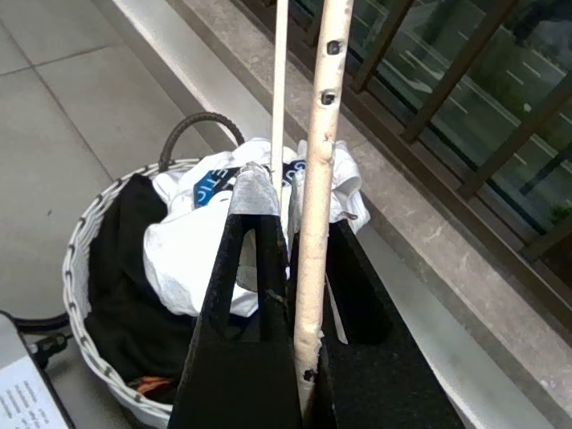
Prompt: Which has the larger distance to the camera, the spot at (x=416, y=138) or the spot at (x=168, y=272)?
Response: the spot at (x=416, y=138)

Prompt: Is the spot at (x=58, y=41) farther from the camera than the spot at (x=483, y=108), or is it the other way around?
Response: the spot at (x=58, y=41)

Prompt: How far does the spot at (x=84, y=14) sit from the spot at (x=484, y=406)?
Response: 127.4 cm

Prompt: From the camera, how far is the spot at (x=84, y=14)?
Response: 132.4 cm

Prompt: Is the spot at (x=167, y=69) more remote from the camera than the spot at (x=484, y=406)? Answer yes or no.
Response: yes

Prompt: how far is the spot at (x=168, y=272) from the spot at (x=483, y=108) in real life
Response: 53.5 cm

